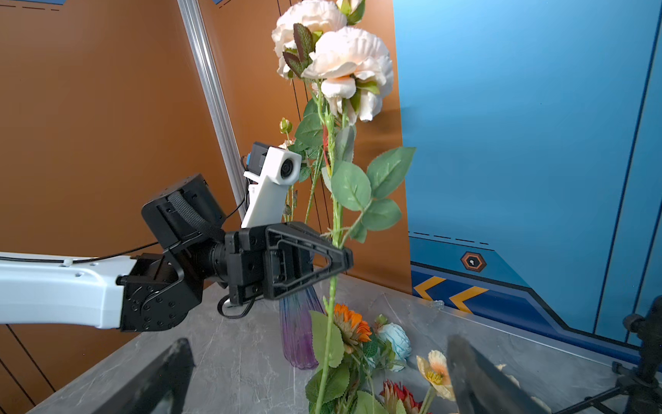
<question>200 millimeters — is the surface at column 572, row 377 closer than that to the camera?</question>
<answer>no</answer>
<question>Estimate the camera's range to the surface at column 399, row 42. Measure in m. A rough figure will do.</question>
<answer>0.49</answer>
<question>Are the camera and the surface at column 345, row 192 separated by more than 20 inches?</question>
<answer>no</answer>
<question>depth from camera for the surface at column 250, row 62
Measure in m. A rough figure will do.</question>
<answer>0.72</answer>
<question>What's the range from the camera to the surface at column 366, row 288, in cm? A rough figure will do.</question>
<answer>71</answer>
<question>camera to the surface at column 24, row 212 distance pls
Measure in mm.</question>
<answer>529</answer>
